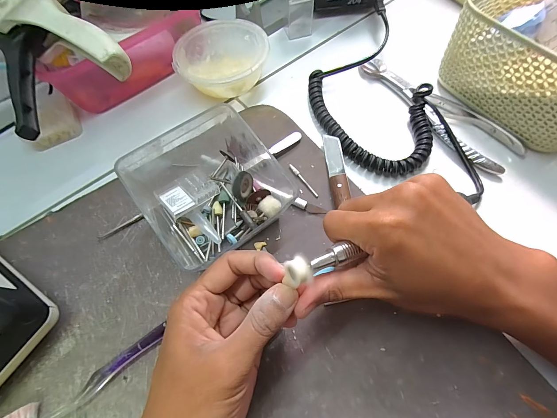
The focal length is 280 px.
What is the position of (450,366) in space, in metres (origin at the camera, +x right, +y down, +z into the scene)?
(0.122, 0.113, 0.198)

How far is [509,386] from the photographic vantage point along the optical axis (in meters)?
0.191

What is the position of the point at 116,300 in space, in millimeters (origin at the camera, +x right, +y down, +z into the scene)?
(-132, 75, 226)

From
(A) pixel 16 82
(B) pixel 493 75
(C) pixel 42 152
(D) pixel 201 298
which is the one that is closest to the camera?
(D) pixel 201 298

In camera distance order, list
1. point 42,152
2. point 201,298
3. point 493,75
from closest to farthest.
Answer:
point 201,298
point 493,75
point 42,152

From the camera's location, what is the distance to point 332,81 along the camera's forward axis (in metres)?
0.343

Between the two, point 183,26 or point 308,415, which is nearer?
point 308,415

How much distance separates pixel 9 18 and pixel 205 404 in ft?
1.053

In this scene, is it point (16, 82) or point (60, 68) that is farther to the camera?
point (60, 68)

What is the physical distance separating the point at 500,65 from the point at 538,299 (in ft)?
0.683

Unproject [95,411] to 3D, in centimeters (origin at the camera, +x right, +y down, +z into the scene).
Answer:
(-12.8, 14.2, 19.4)

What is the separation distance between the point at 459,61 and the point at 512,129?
85 millimetres

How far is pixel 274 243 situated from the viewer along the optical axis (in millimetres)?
244

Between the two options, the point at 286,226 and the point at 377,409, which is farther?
the point at 286,226

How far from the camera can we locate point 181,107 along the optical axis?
31.2cm

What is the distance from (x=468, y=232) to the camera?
16.4 centimetres

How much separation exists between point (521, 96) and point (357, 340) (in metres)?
0.258

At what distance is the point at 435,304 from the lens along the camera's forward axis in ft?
0.553

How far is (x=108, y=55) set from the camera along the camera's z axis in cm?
21.5

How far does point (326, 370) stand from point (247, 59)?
30.4 cm

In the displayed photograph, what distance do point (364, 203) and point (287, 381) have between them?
138 mm

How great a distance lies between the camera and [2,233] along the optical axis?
0.257m

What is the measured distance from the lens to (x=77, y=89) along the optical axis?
29.6 cm
